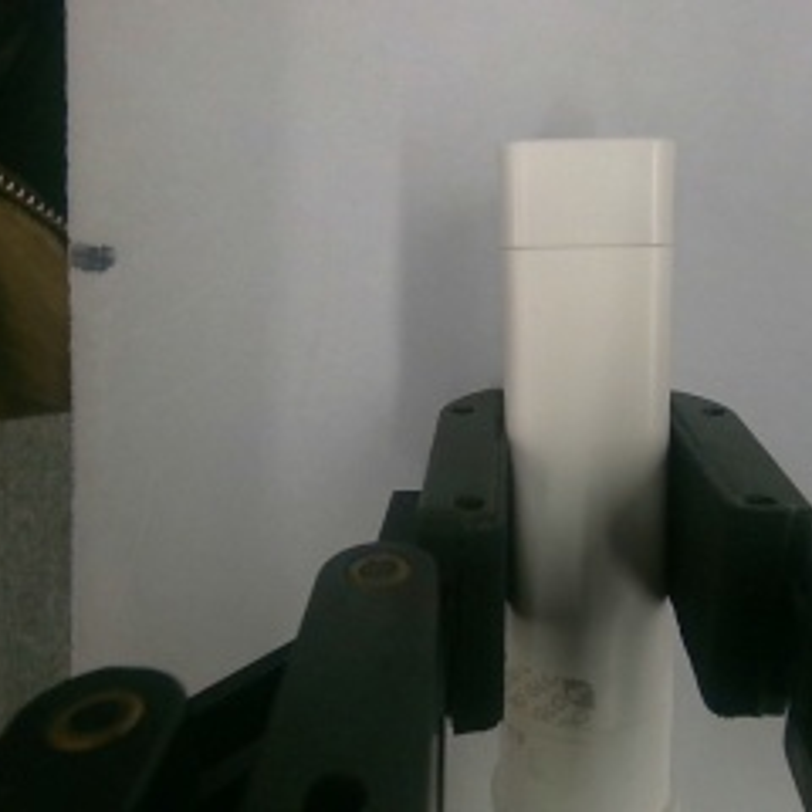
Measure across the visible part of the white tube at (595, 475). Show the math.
Actual size ≈ 1.5 cm
Edge pixels: (515, 475), (661, 475)
Apparent size = 661 - 515 = 146 px
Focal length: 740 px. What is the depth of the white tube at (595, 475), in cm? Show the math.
Depth = focal length × actual size / apparent size = 740 × 1.5 / 146 = 7.6 cm
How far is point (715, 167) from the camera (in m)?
0.11
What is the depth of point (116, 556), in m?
0.12
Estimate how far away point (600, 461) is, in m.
0.07
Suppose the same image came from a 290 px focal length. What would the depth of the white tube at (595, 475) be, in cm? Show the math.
Depth = focal length × actual size / apparent size = 290 × 1.5 / 146 = 3.0 cm
